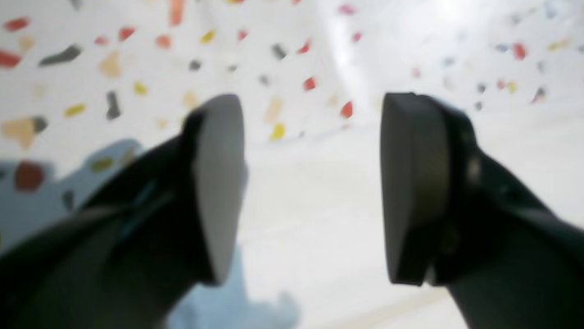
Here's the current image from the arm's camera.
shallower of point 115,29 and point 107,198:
Point 107,198
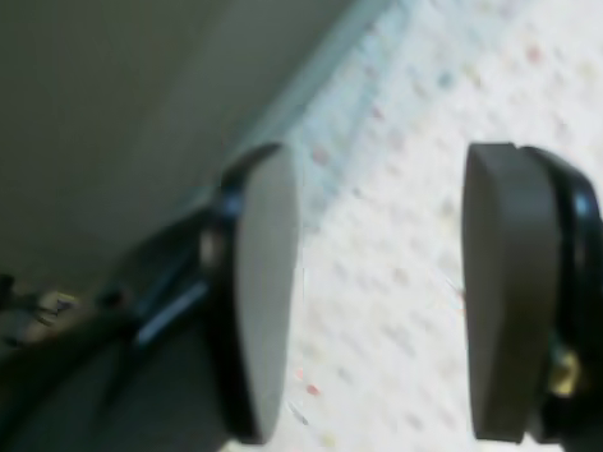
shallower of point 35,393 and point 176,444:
Point 35,393
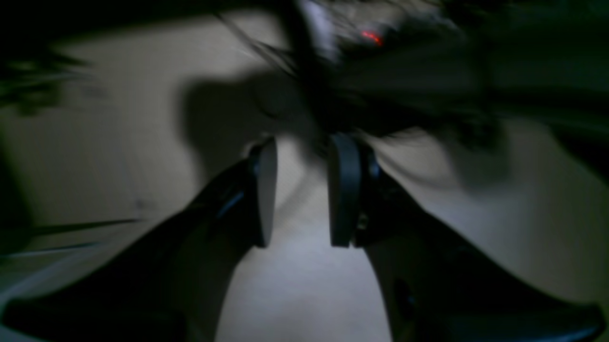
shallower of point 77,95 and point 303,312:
Point 77,95
